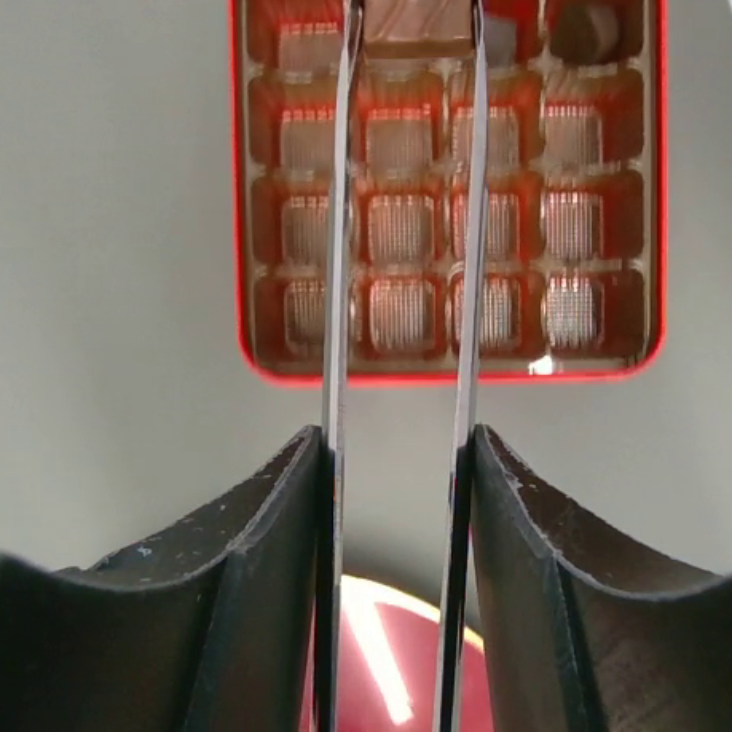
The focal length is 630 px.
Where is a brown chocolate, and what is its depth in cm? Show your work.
Position in the image: (584, 34)
Edges: (552, 32), (619, 32)
Size in pixels = 619 - 552 = 67 px
Actual size: about 3.0 cm
Depth = focal length * actual size / size in pixels = 630 * 3.0 / 67 = 28.2 cm
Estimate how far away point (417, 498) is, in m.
0.326
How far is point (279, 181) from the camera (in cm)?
29.0
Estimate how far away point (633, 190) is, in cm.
27.3
